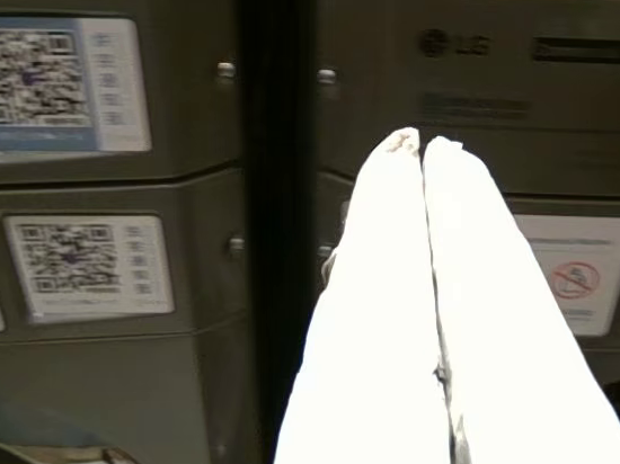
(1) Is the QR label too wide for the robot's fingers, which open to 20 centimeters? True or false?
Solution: False
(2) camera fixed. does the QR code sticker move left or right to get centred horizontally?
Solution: right
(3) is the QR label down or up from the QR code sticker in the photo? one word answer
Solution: down
